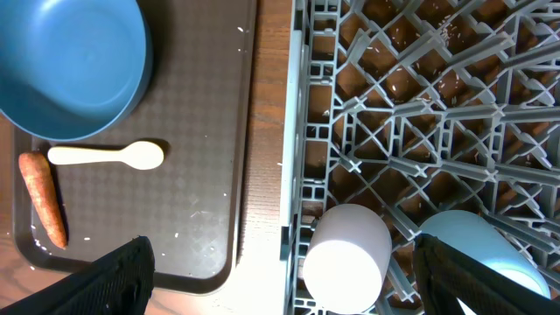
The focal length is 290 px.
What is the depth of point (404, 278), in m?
0.258
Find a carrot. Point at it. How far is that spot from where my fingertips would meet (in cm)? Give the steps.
Where the fingertips would meet: at (276, 260), depth ≈ 9.5 cm
Carrot: at (33, 167), depth ≈ 34.2 cm
Forward = object depth - fingertip depth = 34.2 - 9.5 = 24.7 cm
Right of the fingertips ≈ -29.7 cm
Down from the fingertips ≈ -2.1 cm
Total distance = sqrt(forward^2 + right^2 + down^2) = sqrt(24.7^2 + (-29.7)^2 + (-2.1)^2) = 38.7 cm
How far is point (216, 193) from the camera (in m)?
0.343
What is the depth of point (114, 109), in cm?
34.3
